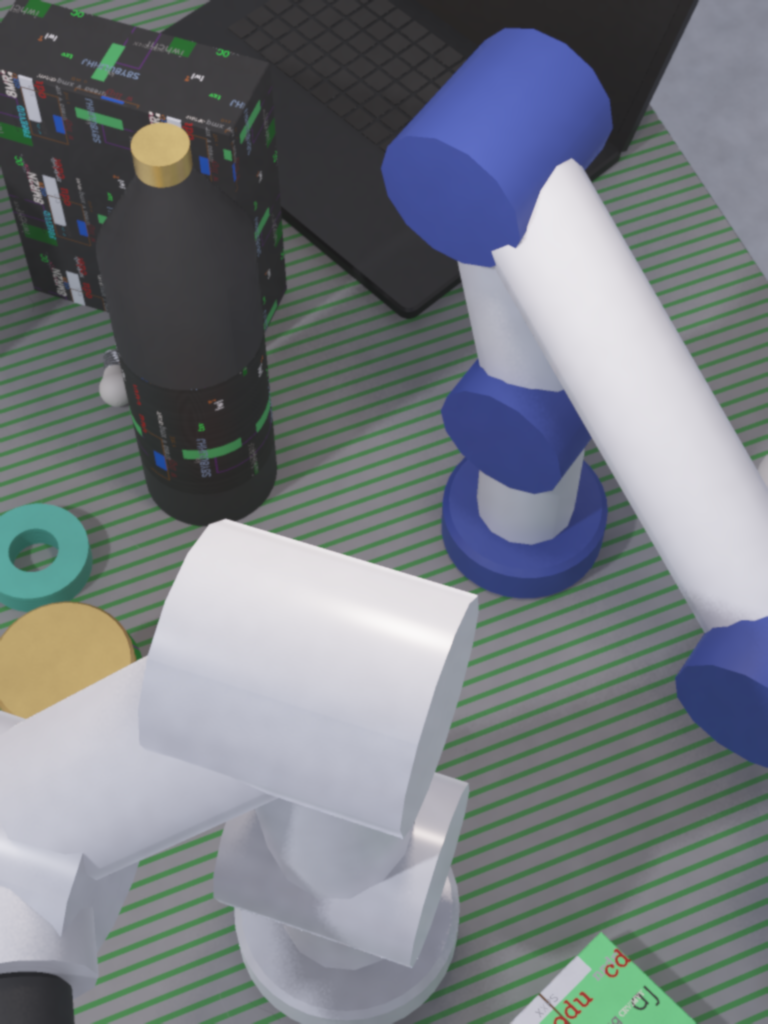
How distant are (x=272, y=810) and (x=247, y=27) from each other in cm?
80.2

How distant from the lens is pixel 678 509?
0.831 meters

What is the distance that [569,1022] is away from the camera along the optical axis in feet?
3.082

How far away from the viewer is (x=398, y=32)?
1350mm

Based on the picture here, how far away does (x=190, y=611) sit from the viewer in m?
0.630

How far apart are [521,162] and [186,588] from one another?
297 millimetres

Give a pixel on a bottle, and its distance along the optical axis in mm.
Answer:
[189, 334], 956 mm

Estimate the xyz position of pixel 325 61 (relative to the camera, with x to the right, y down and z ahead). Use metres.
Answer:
(-0.045, -0.346, 1.332)

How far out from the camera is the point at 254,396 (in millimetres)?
1041

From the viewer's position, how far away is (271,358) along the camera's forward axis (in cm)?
120.3

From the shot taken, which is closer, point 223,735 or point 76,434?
point 223,735

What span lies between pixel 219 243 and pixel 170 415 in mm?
135

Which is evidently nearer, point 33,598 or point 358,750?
point 358,750

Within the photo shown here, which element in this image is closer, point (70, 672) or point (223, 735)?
point (223, 735)

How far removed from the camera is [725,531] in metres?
0.827

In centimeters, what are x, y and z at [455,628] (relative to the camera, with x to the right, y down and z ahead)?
(2.6, 4.2, 62.9)

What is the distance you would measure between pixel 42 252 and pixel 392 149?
1.400 ft

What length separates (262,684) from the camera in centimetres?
62.3
